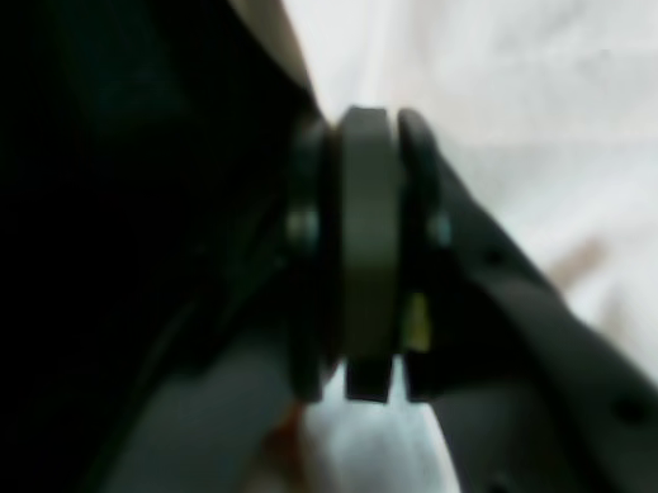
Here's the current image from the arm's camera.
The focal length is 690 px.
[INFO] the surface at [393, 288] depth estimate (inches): 4
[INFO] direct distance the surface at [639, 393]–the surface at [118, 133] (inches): 4
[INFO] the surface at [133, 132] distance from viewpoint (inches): 5
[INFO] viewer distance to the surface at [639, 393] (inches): 3
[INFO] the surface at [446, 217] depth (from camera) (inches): 4
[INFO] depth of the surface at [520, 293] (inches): 3
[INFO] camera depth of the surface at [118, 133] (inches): 5
